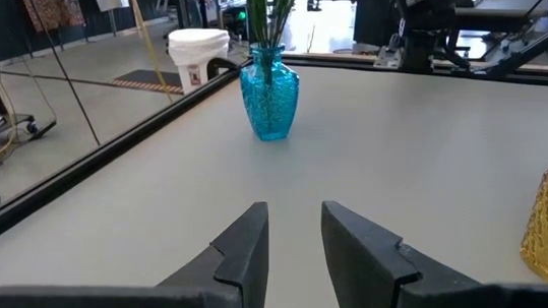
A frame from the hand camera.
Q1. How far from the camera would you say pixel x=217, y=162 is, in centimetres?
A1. 42.9 centimetres

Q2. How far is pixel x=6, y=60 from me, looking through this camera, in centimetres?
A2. 385.7 centimetres

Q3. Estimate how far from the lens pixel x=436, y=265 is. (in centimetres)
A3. 6.5 centimetres

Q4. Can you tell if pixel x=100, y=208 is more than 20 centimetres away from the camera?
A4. yes

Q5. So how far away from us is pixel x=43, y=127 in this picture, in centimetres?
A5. 253.8 centimetres

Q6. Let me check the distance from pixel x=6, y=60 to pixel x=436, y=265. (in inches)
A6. 202.4 inches

